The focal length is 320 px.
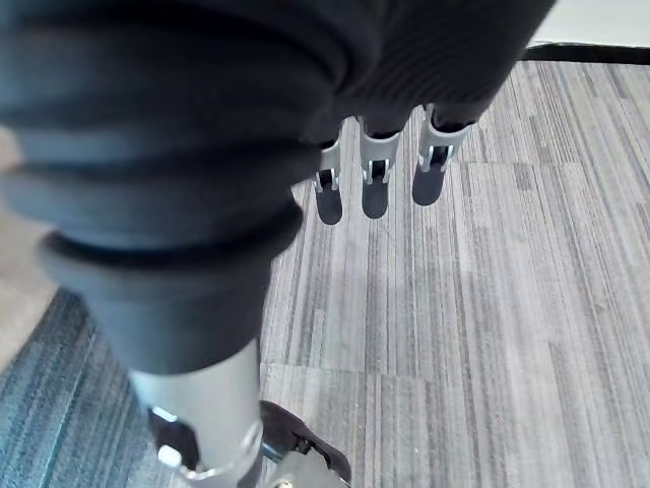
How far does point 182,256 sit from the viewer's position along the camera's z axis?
0.234 ft

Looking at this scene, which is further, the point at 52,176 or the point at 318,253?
the point at 318,253

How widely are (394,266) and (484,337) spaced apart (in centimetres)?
18.9

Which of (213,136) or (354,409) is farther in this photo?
(354,409)

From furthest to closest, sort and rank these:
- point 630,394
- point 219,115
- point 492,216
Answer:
point 492,216 → point 630,394 → point 219,115

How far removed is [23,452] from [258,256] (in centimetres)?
68.1

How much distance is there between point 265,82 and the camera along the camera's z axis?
61 mm

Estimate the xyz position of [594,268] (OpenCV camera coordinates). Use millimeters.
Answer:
(510, 17, 574)

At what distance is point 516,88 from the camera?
746 millimetres

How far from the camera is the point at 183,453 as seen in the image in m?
0.104

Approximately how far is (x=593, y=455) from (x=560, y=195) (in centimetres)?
45.5

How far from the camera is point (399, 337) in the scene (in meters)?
0.552

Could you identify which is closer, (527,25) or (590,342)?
(527,25)

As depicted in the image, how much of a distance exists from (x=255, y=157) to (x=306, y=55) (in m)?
0.022

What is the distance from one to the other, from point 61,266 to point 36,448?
64.7 cm

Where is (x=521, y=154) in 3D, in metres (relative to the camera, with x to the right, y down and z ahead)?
(0.447, -0.223, 0.679)

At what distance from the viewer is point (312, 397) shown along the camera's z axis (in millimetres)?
522

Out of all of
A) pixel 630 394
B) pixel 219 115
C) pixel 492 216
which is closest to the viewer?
pixel 219 115

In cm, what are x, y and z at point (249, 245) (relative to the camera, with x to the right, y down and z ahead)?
(-1.4, -0.3, 7.6)

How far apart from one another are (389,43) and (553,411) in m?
0.619

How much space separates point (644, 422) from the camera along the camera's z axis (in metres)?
0.473

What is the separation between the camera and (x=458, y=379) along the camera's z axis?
0.520 metres

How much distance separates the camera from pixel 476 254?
60.3 cm
